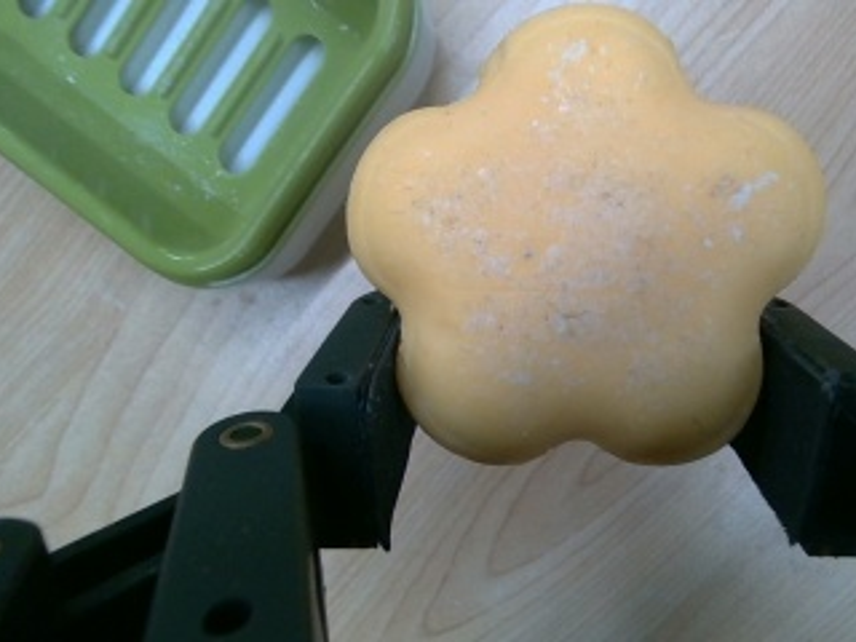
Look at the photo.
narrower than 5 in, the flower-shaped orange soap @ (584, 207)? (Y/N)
Y.
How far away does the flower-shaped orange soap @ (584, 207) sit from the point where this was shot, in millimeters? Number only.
71
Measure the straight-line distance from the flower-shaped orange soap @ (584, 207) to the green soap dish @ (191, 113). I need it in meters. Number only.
0.136
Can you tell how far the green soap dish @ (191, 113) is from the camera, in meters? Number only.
0.158
